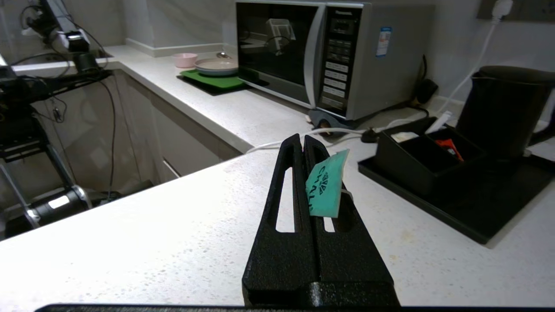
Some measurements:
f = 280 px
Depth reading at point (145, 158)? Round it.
64 in.
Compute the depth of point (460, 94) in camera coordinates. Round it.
31 in.
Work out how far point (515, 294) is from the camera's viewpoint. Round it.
13 in.
